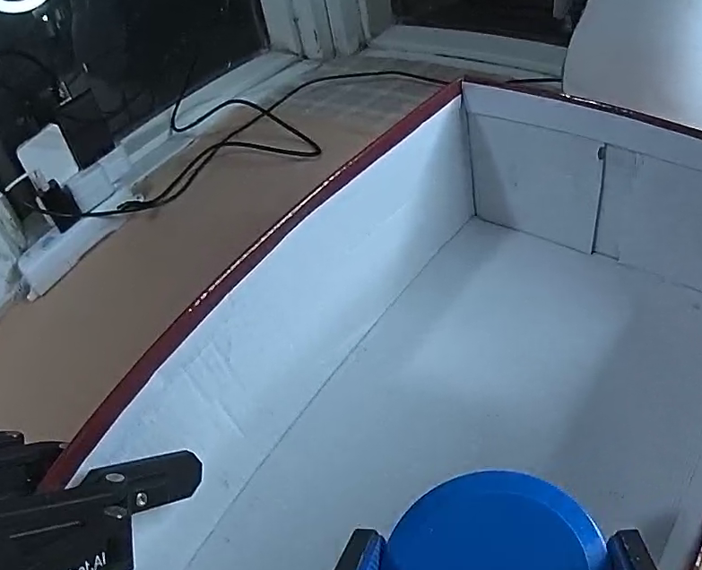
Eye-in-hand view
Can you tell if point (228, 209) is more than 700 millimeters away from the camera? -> No
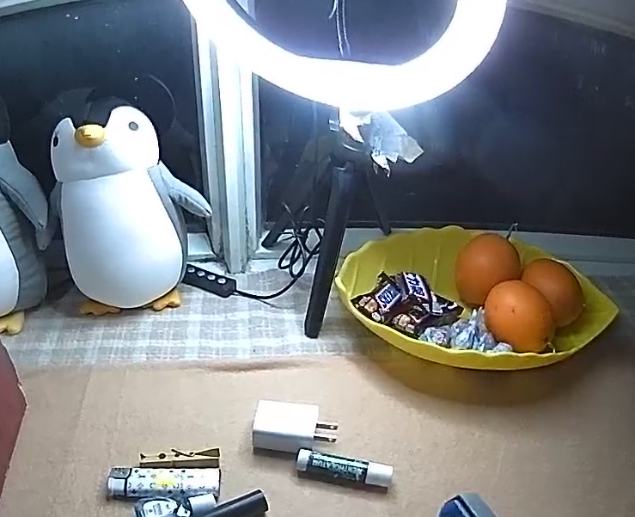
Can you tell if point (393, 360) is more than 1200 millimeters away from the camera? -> No
